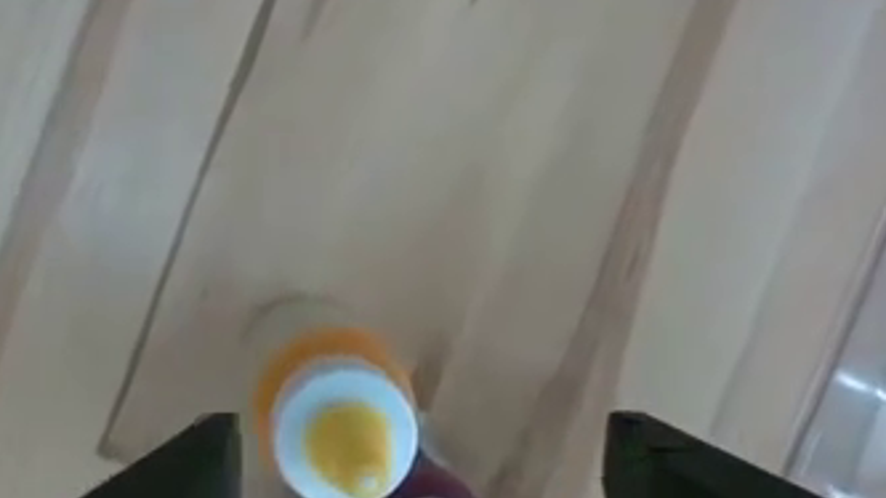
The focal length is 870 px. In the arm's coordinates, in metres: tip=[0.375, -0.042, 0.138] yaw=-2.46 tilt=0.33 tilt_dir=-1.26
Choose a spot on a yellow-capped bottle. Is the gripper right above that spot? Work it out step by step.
Yellow-capped bottle: pixel (331, 387)
Going straight down, the gripper lands at: (385, 403)
Offset right in the picture ≈ -0.010 m
Offset up in the picture ≈ 0.003 m
Picture right, in the arm's axes = (cos(yaw), sin(yaw)) = (cos(-2.46), sin(-2.46)) = (-0.777, -0.630)
Picture up, in the arm's axes = (-sin(yaw), cos(yaw)) = (0.630, -0.777)
Move = offset right * picture right + offset up * picture up = -0.010 * (-0.777, -0.630) + 0.003 * (0.630, -0.777) = (0.010, 0.004) m
New position = tip + move = (0.375, -0.042) + (0.010, 0.004) = (0.385, -0.038) m
Length of the move = sqrt(0.010^2 + 0.004^2) = 0.011 m
Lined up (within 0.02 m)? 0.011 < 0.02, so yes
